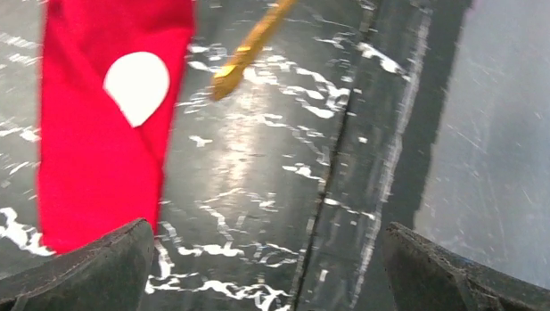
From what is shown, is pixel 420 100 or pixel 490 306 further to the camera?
pixel 420 100

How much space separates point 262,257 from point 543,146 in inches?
16.65

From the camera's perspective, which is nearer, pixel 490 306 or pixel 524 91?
pixel 490 306

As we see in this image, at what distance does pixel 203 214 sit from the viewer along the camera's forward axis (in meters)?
0.351

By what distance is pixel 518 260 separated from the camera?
1.629 feet

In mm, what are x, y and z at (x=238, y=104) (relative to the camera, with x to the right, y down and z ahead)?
(-35, -47, 369)

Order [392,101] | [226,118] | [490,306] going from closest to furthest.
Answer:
[490,306]
[226,118]
[392,101]

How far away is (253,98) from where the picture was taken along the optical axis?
1.230ft

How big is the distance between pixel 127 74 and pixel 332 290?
28.6 cm

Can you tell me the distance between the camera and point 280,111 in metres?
0.384

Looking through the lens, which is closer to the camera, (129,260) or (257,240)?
(129,260)

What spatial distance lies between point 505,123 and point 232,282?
1.313ft

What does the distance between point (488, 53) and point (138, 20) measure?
41.8 cm

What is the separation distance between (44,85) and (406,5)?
15.00 inches

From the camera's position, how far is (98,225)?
0.983 feet

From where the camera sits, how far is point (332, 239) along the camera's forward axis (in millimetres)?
398

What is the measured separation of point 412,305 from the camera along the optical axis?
119 millimetres

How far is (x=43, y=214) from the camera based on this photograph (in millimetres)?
293

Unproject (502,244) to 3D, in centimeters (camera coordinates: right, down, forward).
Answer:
(29.3, 11.5, 48.8)

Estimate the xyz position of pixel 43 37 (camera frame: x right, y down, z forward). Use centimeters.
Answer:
(-18.1, -9.1, 30.3)

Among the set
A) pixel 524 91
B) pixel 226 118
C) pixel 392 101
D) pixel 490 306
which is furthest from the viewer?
pixel 524 91

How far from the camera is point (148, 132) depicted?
0.327 metres

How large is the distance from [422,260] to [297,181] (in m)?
0.276
